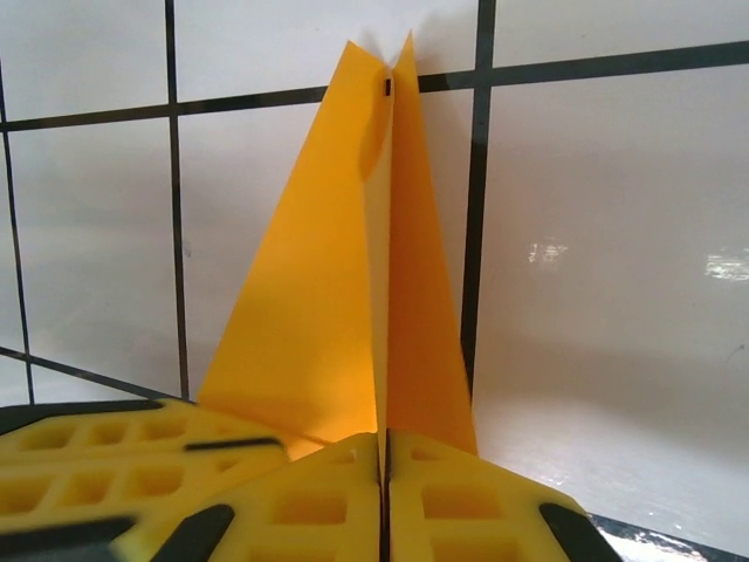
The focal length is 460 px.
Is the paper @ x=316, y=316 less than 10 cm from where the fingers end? yep
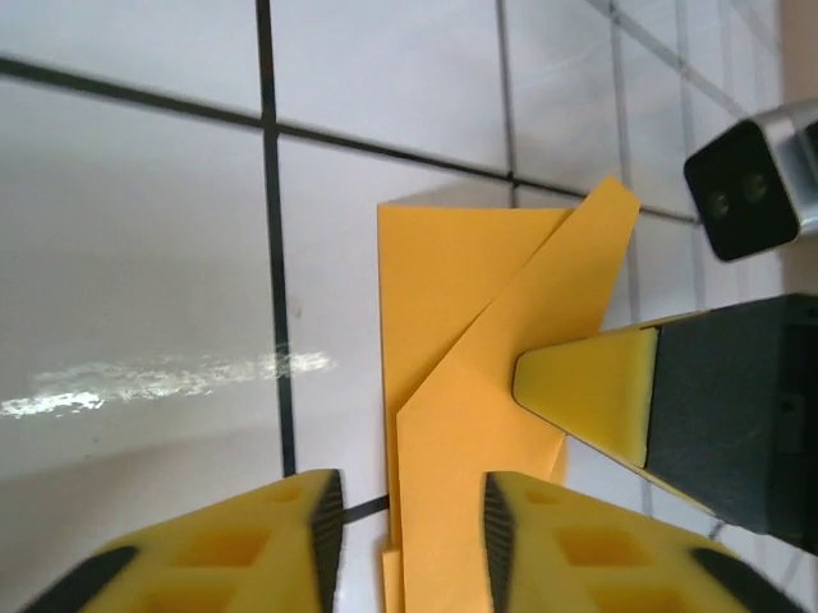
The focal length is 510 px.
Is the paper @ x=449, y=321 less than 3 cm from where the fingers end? nope
